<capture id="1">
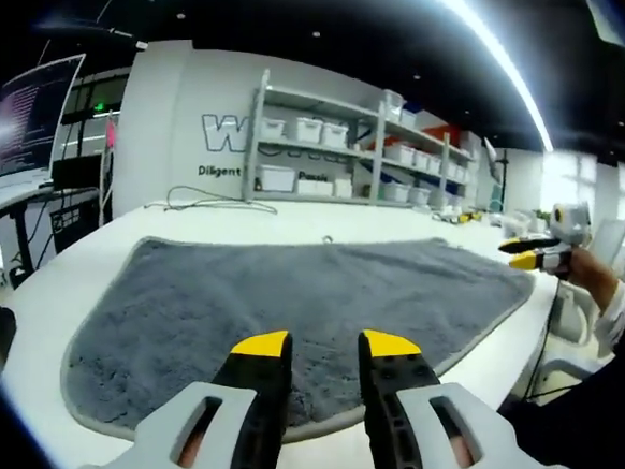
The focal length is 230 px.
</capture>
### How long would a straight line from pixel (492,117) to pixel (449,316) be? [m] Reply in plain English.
The segment joining pixel (492,117) and pixel (449,316) has a length of 4.98 meters.

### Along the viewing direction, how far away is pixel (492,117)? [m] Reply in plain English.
Pixel (492,117) is at a depth of 3.00 meters.

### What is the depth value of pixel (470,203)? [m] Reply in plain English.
From the lens, pixel (470,203) is about 4.25 meters away.

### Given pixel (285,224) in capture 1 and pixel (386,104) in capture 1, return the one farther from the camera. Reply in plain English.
Of pixel (285,224) in capture 1 and pixel (386,104) in capture 1, the one farther from the camera is pixel (386,104) in capture 1.

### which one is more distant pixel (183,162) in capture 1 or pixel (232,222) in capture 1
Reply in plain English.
Between pixel (232,222) in capture 1 and pixel (183,162) in capture 1, the one that lies farther from the camera is pixel (183,162) in capture 1.

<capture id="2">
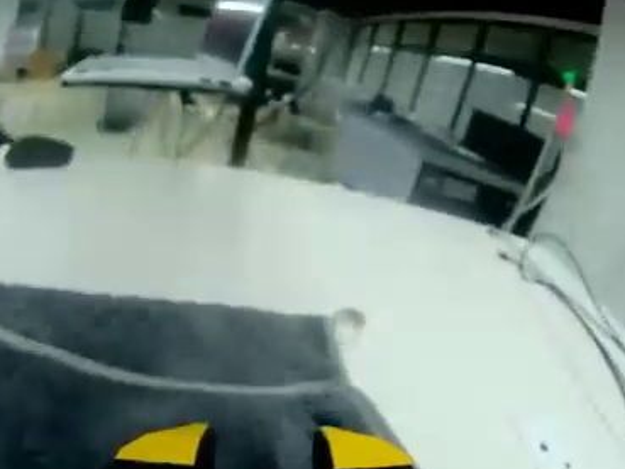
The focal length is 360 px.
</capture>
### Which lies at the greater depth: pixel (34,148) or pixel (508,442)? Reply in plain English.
In this photo, of pixel (34,148) and pixel (508,442), the more distant one is pixel (34,148).

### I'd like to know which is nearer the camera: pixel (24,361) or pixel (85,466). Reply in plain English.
Of pixel (85,466) and pixel (24,361), the one nearer the lens is pixel (85,466).

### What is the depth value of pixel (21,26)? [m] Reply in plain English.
The z-distance from the camera to pixel (21,26) is 2.59 meters.

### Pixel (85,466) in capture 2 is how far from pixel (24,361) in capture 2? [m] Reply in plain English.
Going straight from pixel (24,361) in capture 2 to pixel (85,466) in capture 2 covers 0.08 meters.

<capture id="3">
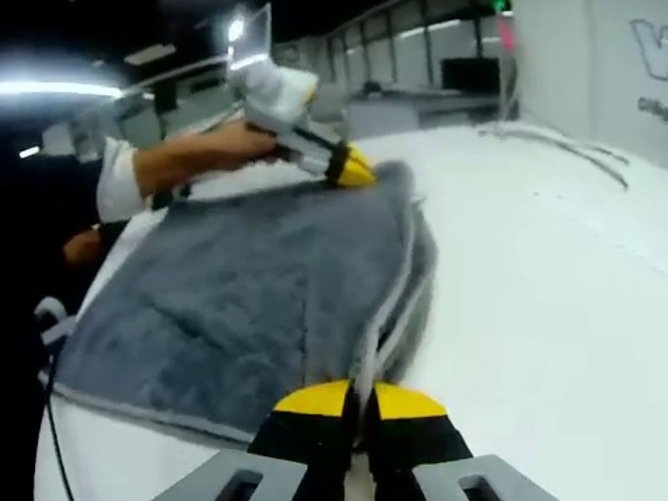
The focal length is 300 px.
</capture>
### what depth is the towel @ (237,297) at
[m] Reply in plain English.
Relative to the camera, the towel @ (237,297) sits at a depth of 0.21 meters.

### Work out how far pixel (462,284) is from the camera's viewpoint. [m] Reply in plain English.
The estimated depth of pixel (462,284) from the camera is 0.20 meters.

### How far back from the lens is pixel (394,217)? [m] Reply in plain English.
The distance between the lens and pixel (394,217) is 0.28 meters.

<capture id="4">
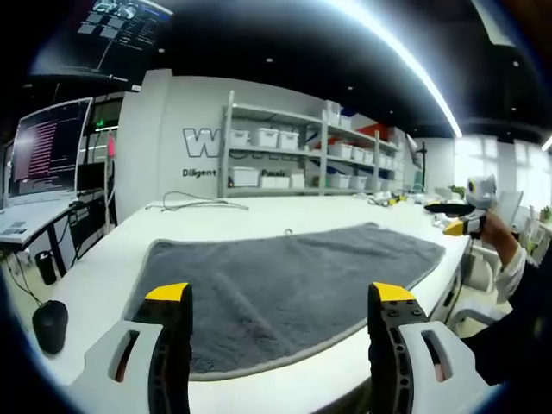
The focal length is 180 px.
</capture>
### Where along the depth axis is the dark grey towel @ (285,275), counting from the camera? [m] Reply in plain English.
The distance from the camera to the dark grey towel @ (285,275) is 0.30 meters.

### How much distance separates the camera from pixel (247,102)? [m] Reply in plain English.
From the viewpoint of this photo, pixel (247,102) is 2.72 meters away.

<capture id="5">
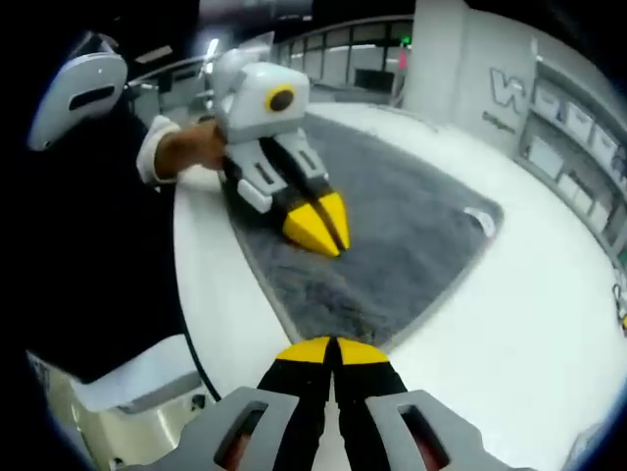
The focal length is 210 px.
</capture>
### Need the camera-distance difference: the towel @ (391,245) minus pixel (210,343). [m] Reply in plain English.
The depth offset of the towel @ (391,245) relative to pixel (210,343) is 0.07 meters.

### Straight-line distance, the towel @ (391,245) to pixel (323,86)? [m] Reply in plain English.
The segment joining the towel @ (391,245) and pixel (323,86) has a length of 2.81 meters.

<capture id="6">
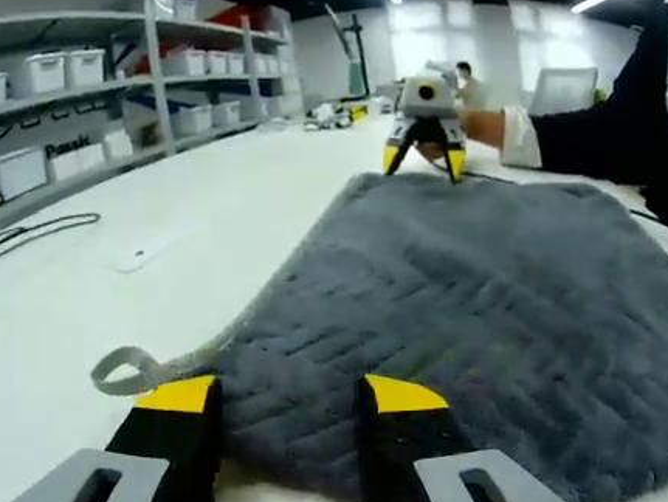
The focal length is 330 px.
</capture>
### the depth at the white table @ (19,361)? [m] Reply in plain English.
In camera coordinates, the white table @ (19,361) has a depth of 0.14 meters.

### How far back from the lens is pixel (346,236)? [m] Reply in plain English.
Looking through the camera, pixel (346,236) is about 0.25 meters away.

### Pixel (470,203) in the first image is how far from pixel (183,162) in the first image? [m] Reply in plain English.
Pixel (470,203) in the first image lies at a distance from pixel (183,162) in the first image of about 5.48 meters.

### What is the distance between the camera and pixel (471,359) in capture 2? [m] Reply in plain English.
The range from the camera to pixel (471,359) in capture 2 is 0.29 meters.

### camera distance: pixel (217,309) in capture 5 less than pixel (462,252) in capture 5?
Yes

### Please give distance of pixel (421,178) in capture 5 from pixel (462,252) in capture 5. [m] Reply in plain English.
Pixel (421,178) in capture 5 and pixel (462,252) in capture 5 sit about 0.16 meters from each other.

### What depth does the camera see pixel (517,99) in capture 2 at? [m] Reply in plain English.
Pixel (517,99) in capture 2 is at a depth of 3.15 meters.

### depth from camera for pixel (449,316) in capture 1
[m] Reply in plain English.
The z-distance from the camera to pixel (449,316) in capture 1 is 0.22 meters.

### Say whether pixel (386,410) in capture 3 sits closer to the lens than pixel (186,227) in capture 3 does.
Yes

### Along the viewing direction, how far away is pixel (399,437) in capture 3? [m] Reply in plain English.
Pixel (399,437) in capture 3 is at a depth of 0.07 meters.

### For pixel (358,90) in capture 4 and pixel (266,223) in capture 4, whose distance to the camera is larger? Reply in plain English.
Looking at pixel (358,90) in capture 4 and pixel (266,223) in capture 4, the one further back is pixel (358,90) in capture 4.

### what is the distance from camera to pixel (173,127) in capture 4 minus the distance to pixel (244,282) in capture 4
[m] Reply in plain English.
The distance from the camera to pixel (173,127) in capture 4 exceeds that to pixel (244,282) in capture 4 by 2.00 meters.

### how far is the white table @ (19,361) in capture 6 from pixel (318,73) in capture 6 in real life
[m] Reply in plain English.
Between pixel (318,73) in capture 6 and the white table @ (19,361) in capture 6, the distance is 6.04 meters.

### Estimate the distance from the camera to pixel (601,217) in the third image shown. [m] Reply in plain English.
Seen from the camera, pixel (601,217) in the third image shown lies at a depth of 0.25 meters.

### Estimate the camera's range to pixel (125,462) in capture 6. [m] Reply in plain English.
Looking through the camera, pixel (125,462) in capture 6 is about 0.05 meters away.

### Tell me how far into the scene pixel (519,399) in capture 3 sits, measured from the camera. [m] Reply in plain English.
The image puts pixel (519,399) in capture 3 at a depth of 0.12 meters.

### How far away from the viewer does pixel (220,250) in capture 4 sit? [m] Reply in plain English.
Measured from the camera, pixel (220,250) in capture 4 is 0.39 meters away.

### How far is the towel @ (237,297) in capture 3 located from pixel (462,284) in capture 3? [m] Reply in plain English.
The distance of the towel @ (237,297) in capture 3 from pixel (462,284) in capture 3 is about 0.17 meters.

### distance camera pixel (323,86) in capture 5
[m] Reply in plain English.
Pixel (323,86) in capture 5 appears at a camera distance of 2.12 meters.

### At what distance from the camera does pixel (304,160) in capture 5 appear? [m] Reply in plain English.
Pixel (304,160) in capture 5 is at a depth of 0.19 meters.

